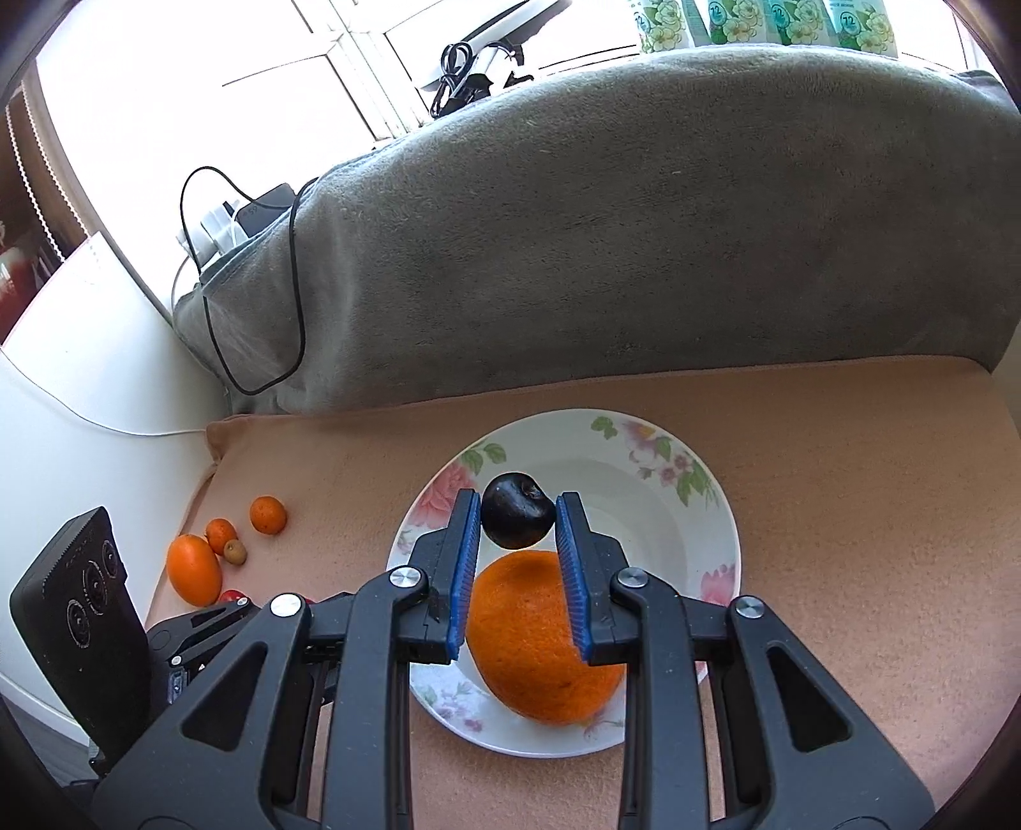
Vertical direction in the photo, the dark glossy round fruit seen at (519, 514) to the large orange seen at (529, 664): down.
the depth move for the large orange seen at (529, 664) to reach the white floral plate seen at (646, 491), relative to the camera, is farther
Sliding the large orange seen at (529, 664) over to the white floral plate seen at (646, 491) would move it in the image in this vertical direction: up.
